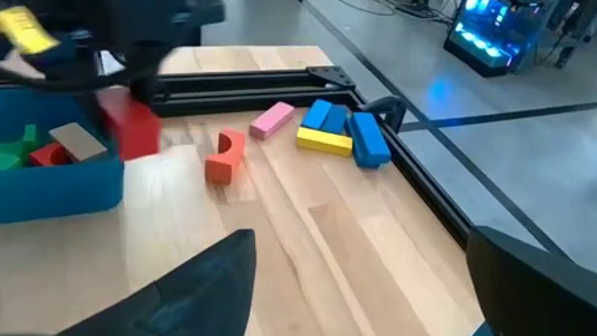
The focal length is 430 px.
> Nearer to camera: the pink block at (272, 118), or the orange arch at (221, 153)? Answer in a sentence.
Of the pink block at (272, 118) and the orange arch at (221, 153), nearest the camera position is the orange arch.
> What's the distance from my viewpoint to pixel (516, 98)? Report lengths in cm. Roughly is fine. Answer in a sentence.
From where the picture was taken, pixel (516, 98) is about 271cm away.
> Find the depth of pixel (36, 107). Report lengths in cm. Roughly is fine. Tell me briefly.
Looking through the camera, pixel (36, 107) is about 45cm away.
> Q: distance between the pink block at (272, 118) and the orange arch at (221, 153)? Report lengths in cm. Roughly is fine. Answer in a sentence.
The Euclidean distance from the pink block at (272, 118) to the orange arch at (221, 153) measures 12cm.
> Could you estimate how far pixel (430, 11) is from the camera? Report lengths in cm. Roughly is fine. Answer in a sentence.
Seen from the camera, pixel (430, 11) lies at a depth of 362cm.
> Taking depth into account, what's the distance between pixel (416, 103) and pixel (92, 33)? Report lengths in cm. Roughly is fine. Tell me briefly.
Pixel (416, 103) and pixel (92, 33) are 230cm apart.
